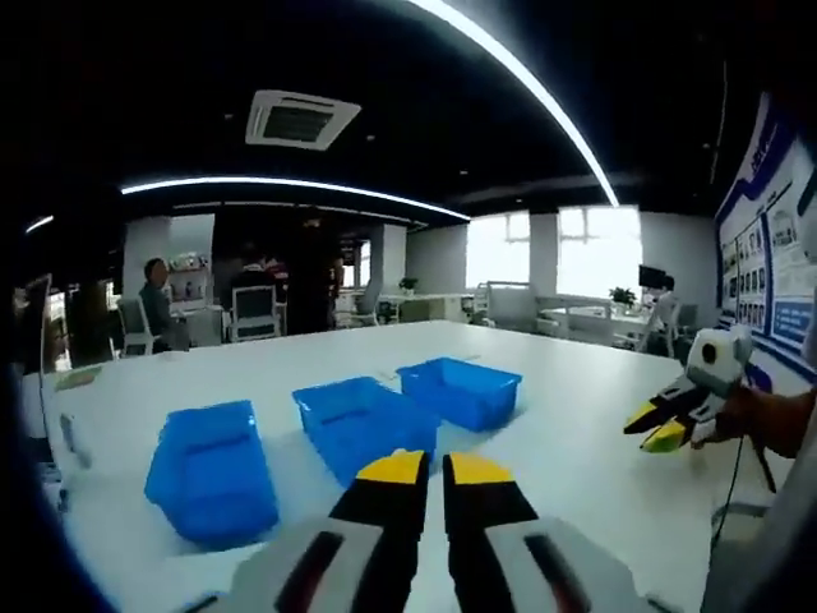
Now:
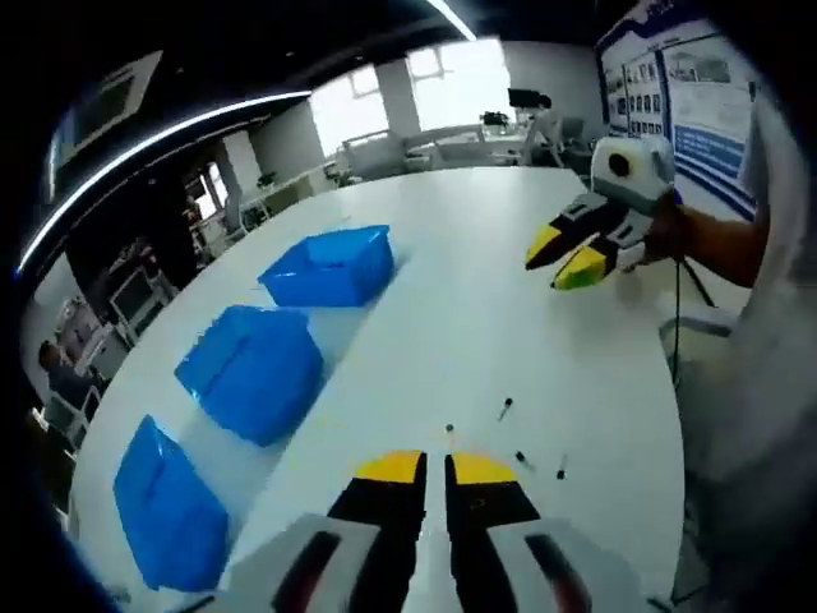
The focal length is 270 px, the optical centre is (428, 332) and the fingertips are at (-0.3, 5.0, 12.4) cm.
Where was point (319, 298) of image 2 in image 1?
[445, 411]
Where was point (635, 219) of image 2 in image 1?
[712, 400]
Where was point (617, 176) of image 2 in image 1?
[706, 363]
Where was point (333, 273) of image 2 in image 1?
[461, 398]
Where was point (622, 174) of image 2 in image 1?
[710, 361]
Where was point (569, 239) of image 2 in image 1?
[661, 414]
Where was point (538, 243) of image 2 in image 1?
[637, 413]
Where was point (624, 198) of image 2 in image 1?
[708, 383]
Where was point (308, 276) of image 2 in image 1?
[440, 389]
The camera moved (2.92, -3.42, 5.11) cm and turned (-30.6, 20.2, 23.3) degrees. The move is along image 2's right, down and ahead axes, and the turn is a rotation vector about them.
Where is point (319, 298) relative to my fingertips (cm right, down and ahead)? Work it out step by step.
In image 1: (445, 411)
Lens distortion: too large to triangulate
Estimated depth: about 30.9 cm
Right of the camera: about -13.3 cm
Down from the camera: about -4.2 cm
From the fingertips = (right, down, depth) - fingertips = (-13.3, -4.2, 30.9) - (-0.3, 5.0, 12.4) = (-13.0, -9.2, 18.5) cm
Between the fingers? no
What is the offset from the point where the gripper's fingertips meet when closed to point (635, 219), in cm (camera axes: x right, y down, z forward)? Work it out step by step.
In image 1: (712, 400)
Lens distortion: too large to triangulate
Estimated depth: about 17.6 cm
Right of the camera: about 18.9 cm
Down from the camera: about -10.4 cm
From the fingertips = (right, down, depth) - fingertips = (18.9, -10.4, 17.6) - (-0.3, 5.0, 12.4) = (19.2, -15.4, 5.2) cm
Between the fingers? no
